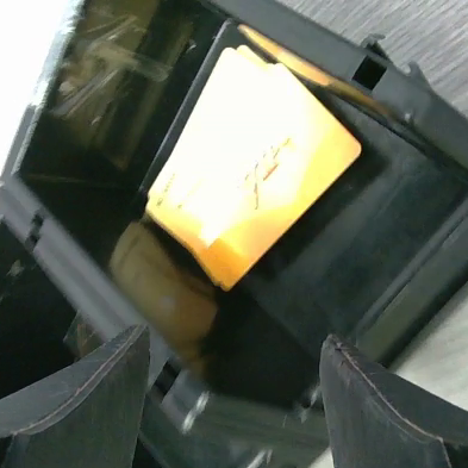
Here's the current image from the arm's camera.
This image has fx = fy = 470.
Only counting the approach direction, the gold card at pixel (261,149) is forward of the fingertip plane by 9 cm.
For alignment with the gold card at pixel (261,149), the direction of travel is right.
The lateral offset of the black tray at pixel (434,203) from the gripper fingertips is 8 cm to the right.
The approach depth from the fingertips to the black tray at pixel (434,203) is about 6 cm.
